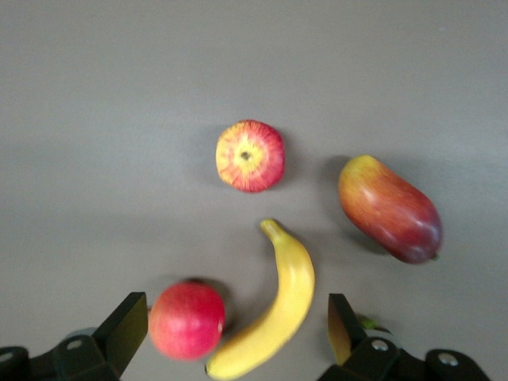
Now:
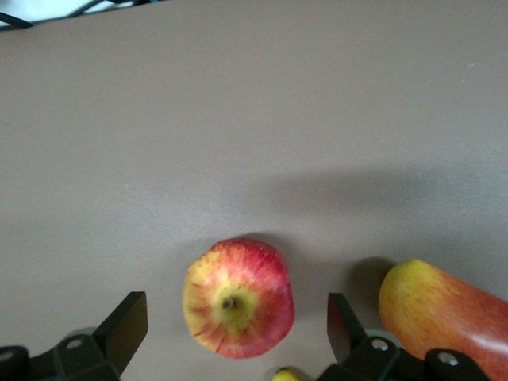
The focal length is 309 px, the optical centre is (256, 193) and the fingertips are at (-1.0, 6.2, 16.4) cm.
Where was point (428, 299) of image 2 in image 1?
[367, 175]
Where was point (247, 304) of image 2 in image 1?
[256, 157]
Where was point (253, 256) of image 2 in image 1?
[265, 129]
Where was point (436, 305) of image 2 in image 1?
[371, 178]
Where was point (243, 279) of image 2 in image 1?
[256, 141]
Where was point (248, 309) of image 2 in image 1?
[256, 160]
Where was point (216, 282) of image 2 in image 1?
[239, 140]
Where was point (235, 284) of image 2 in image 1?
[250, 144]
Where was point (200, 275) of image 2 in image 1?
[230, 135]
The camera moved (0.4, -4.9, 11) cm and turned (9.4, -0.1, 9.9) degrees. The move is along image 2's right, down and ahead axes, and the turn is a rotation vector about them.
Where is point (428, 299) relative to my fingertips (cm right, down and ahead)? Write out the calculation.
Same point in image 1: (367, 175)
Lens distortion: small
With the camera's turn undone = (367, 175) rotated by (-9.4, 0.1, -9.9) degrees = (367, 207)
Parallax in y = 207 − 299 = -92 px
Pixels from centre = 207 − 193 = 14 px
Depth = (focal length × move down − pixels from centre × move ahead) ÷ parallax = (309 × (-4.9) − 14 × 11) ÷ (-92) = (-1514.1 − 154) ÷ (-92) = -1668.1 ÷ (-92) = 18.1 cm
Right of the camera = (x − centre x) × depth ÷ focal length = (428 − 256) × 18.1 ÷ 309 = 10.1 cm
Down from the camera = (y − centre y) × depth ÷ focal length = (299 − 193) × 18.1 ÷ 309 = 6.2 cm
From the fingertips = (right, down, depth) − fingertips = (10.1, 6.2, 18.1) − (-1.0, 6.2, 16.4) = (11.1, 0.0, 1.7) cm
Would closing now pinch that exact spot? no
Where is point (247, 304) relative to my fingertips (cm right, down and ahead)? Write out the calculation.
Same point in image 1: (256, 157)
Lens distortion: small
With the camera's turn undone = (256, 157) rotated by (-9.4, 0.1, -9.9) degrees = (255, 208)
Parallax in y = 208 − 304 = -96 px
Pixels from centre = 208 − 193 = 15 px
Depth = (focal length × move down − pixels from centre × move ahead) ÷ parallax = (309 × (-4.9) − 15 × 11) ÷ (-96) = (-1514.1 − 165) ÷ (-96) = -1679.1 ÷ (-96) = 17.5 cm
Right of the camera = (x − centre x) × depth ÷ focal length = (247 − 256) × 17.5 ÷ 309 = -0.5 cm
Down from the camera = (y − centre y) × depth ÷ focal length = (304 − 193) × 17.5 ÷ 309 = 6.3 cm
From the fingertips = (right, down, depth) − fingertips = (-0.5, 6.3, 17.5) − (-1.0, 6.2, 16.4) = (0.5, 0.1, 1.1) cm
Would closing now pinch that exact spot? maybe
